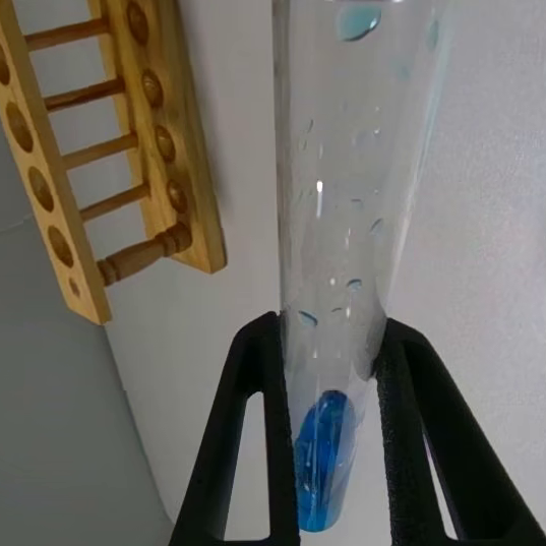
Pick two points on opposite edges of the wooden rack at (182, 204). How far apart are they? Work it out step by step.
Physical size ≈ 9.3 cm
Edges: (18, 166), (196, 105)
Size in pixels = sqrt((196 - 18)^2 + (166 - 105)^2) = 188 px
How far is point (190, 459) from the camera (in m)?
0.605
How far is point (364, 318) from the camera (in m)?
0.116
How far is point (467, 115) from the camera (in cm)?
22.6
